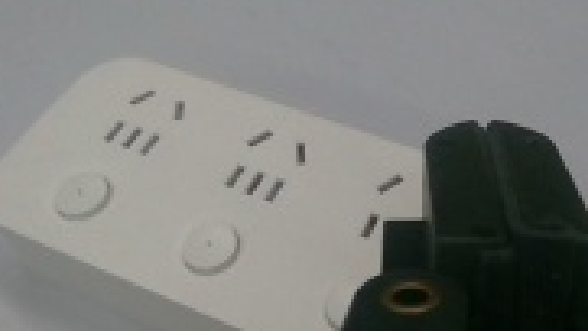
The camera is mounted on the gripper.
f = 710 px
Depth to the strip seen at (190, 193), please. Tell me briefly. I'd estimate 0.202 meters.
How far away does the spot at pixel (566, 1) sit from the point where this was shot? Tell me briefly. 0.272 meters.
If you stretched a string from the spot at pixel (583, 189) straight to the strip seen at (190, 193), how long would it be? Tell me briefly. About 0.124 meters.
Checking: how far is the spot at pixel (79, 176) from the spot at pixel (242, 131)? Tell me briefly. It comes to 0.046 meters.
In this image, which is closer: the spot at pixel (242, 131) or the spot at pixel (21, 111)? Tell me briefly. It's the spot at pixel (242, 131).
